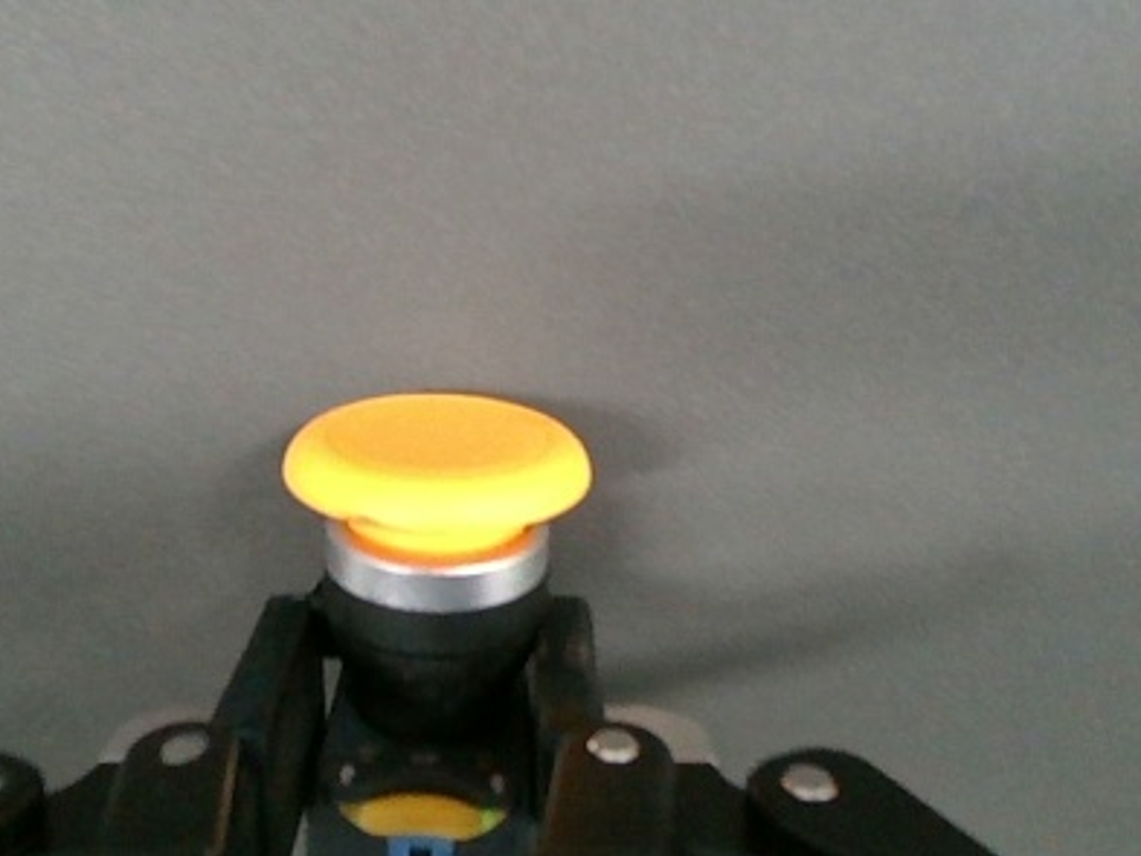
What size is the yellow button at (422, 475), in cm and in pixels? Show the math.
Real size ≈ 3.8 cm
Edge pixels: (286, 465), (587, 488)
Size in the image = √((587 - 286)² + (488 - 465)²) = 302 px
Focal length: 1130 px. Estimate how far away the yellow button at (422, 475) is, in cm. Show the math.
Distance = focal length × real size / size in the image = 1130 × 3.8 / 302 = 14.2 cm
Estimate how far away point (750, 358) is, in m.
0.166
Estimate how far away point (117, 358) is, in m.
0.165
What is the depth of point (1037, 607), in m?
0.174
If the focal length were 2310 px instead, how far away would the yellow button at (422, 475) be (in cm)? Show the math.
Distance = focal length × real size / size in the image = 2310 × 3.8 / 302 = 29.1 cm
